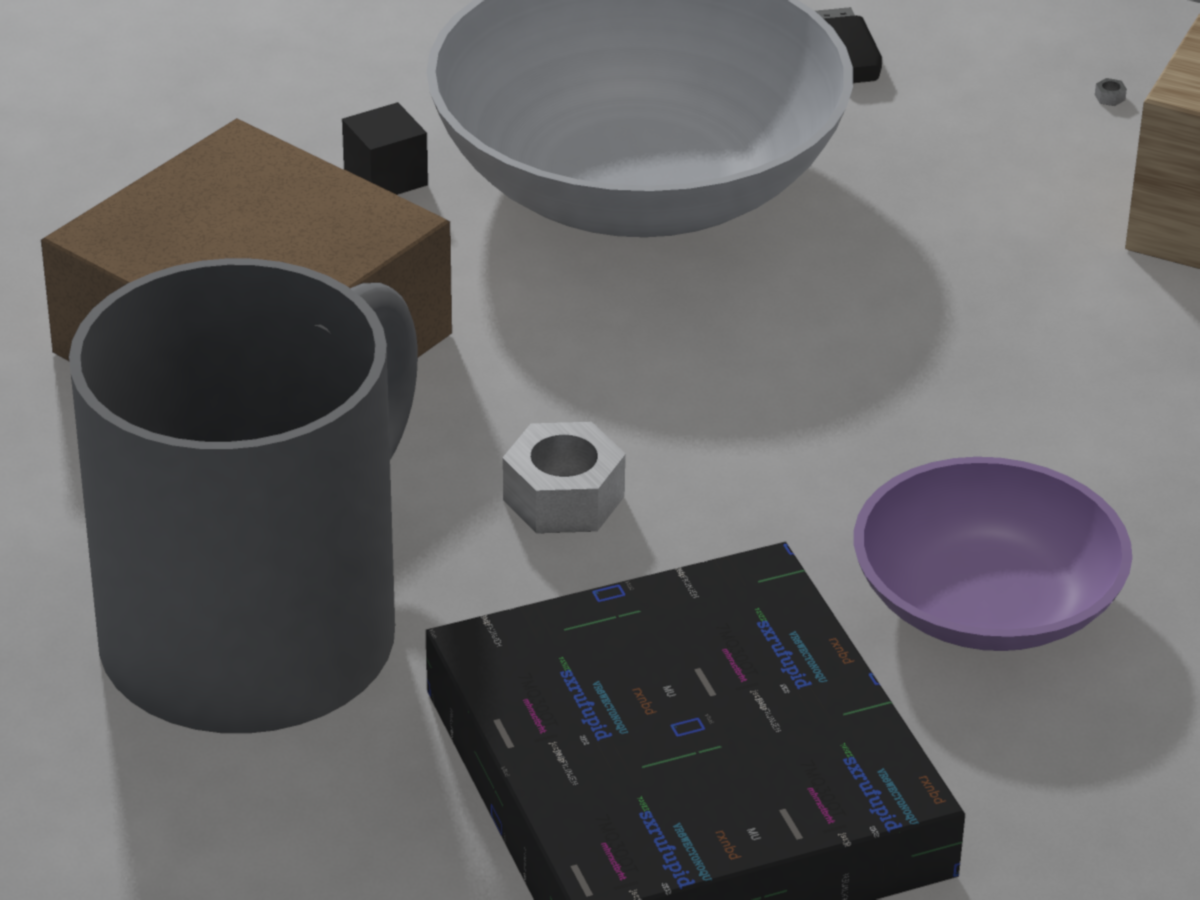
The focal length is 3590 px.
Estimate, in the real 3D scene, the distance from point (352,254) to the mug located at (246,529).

17.0 cm

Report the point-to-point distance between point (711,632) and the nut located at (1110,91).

34.5 cm

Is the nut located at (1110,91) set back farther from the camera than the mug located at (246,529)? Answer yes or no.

yes

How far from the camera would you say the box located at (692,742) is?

97.0 cm

